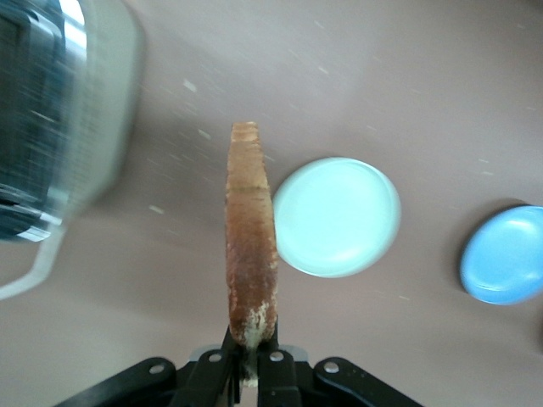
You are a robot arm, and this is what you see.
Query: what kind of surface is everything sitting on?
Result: it's all on a plain, smooth, greyish-beige surface.
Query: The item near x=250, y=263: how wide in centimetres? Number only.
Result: 1.7
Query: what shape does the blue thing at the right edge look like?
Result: it looks like a smooth, rounded oval.
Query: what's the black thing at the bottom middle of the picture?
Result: the robot's gripper
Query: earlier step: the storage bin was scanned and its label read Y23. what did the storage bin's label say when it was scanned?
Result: the label said Y23.
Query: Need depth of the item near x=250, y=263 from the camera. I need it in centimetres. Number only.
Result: 11.4
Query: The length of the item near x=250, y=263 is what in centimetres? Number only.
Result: 10.5
